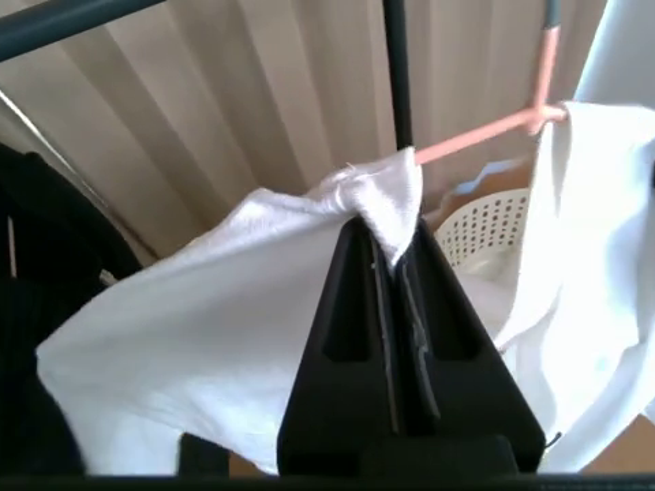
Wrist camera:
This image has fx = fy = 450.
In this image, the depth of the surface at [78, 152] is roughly 0.820 m.
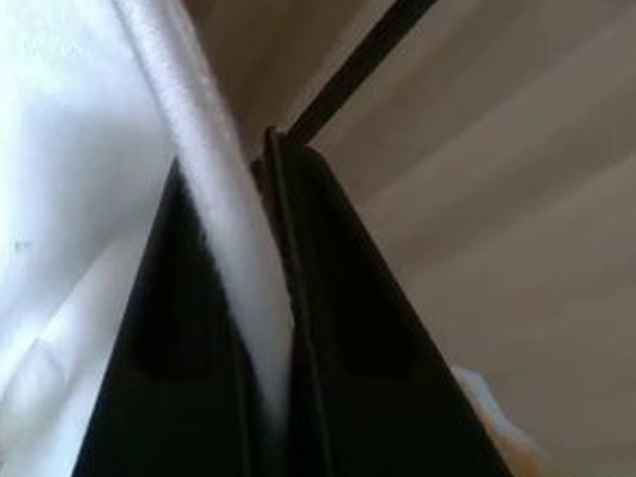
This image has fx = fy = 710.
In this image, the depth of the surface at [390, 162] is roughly 1.250 m.
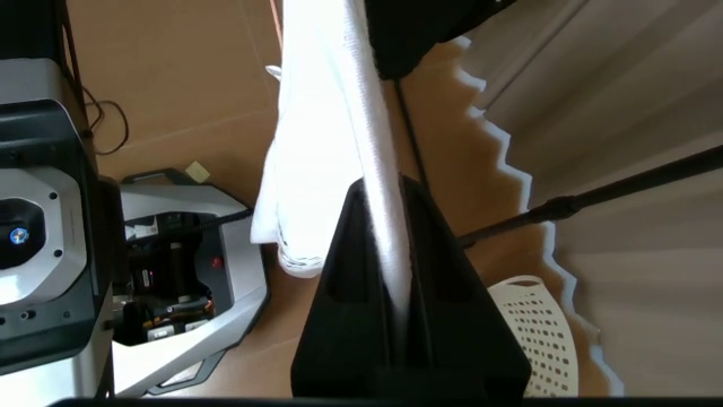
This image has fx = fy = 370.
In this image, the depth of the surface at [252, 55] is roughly 1.427 m.
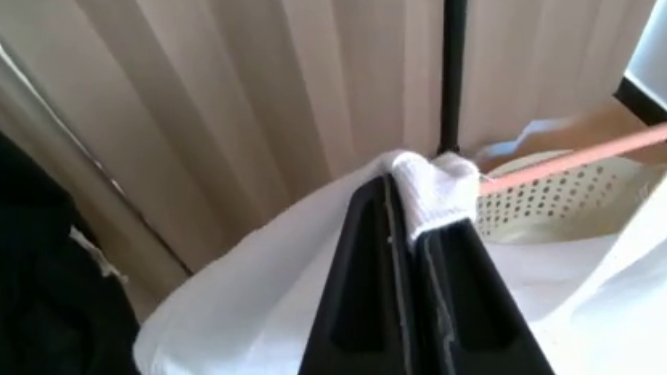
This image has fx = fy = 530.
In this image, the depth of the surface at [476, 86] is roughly 1.234 m.
